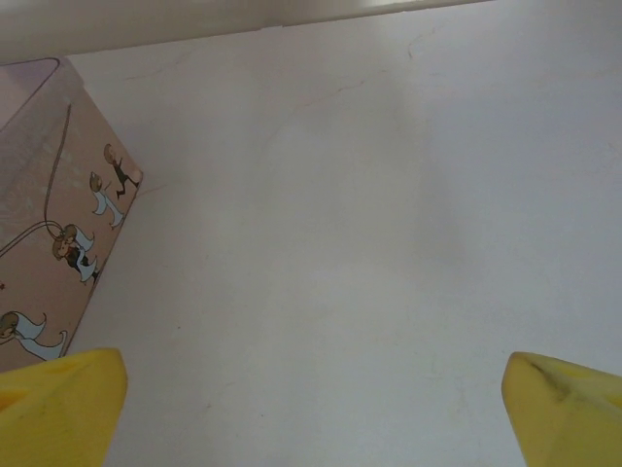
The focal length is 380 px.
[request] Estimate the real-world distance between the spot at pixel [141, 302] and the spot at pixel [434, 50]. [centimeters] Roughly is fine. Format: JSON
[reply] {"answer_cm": 29}
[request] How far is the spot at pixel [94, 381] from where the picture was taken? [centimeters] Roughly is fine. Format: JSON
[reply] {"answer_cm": 8}
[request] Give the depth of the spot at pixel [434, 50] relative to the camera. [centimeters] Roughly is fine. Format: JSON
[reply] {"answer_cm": 31}
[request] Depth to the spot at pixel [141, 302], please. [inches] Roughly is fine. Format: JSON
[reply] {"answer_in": 8}
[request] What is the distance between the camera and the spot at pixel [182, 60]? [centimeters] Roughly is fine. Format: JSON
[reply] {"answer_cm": 39}
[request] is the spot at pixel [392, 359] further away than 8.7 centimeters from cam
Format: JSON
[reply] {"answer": true}
